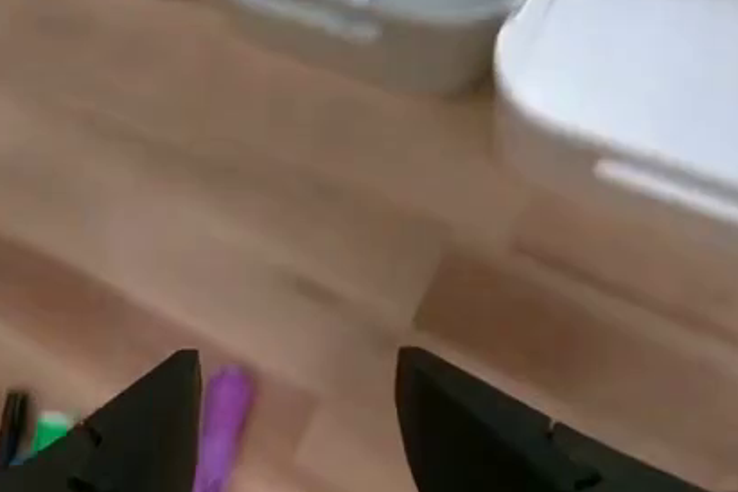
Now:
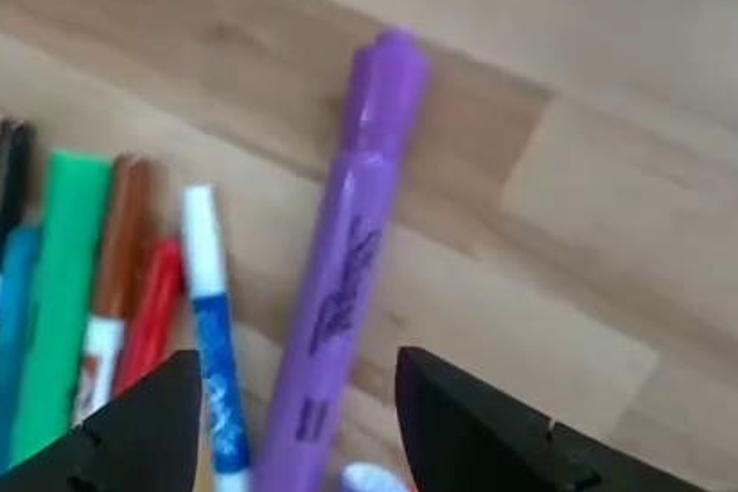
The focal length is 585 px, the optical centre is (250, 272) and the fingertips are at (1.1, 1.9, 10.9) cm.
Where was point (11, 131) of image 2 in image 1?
[15, 394]
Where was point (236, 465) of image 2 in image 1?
out of view
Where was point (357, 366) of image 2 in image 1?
out of view
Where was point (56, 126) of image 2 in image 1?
[44, 391]
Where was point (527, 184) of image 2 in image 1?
[309, 450]
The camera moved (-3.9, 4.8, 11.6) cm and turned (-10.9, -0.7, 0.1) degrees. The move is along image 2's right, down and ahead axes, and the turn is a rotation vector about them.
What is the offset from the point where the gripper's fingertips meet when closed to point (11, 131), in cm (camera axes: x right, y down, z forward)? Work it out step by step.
In image 1: (15, 394)
Lens distortion: small
With the camera's turn undone = (15, 394) rotated by (10.9, 0.7, -0.1) degrees = (28, 281)
Parallax in y = 281 - 131 = 150 px
Pixels from centre = 281 - 272 = 9 px
Depth = (focal length · move down - pixels from centre · move ahead) / parallax = (585 · 4.8 - 9 · 11.6) / 150 = (2808 - 104.4) / 150 = 2703.6 / 150 = 18.0 cm
Right of the camera = (x - centre x) · depth / focal length = (11 - 250) · 18.0 / 585 = -7.4 cm
Down from the camera = (y - centre y) · depth / focal length = (131 - 272) · 18.0 / 585 = -4.3 cm
Offset = (right, down, depth) - fingertips = (-7.4, -4.3, 18.0) - (1.1, 1.9, 10.9) = (-8.5, -6.2, 7.1) cm
Would closing now pinch that exact spot? no
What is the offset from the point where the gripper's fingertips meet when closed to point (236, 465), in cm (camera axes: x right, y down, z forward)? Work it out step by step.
In image 1: out of view, so can't triangulate
Estimated depth ≈ 15.9 cm
Right of the camera = (x - centre x) · depth / focal length = (236 - 250) · 15.9 / 585 = -0.4 cm
Down from the camera = (y - centre y) · depth / focal length = (465 - 272) · 15.9 / 585 = 5.2 cm
Offset = (right, down, depth) - fingertips = (-0.4, 5.2, 15.9) - (1.1, 1.9, 10.9) = (-1.5, 3.3, 5.0) cm
Would closing now pinch that exact spot? no
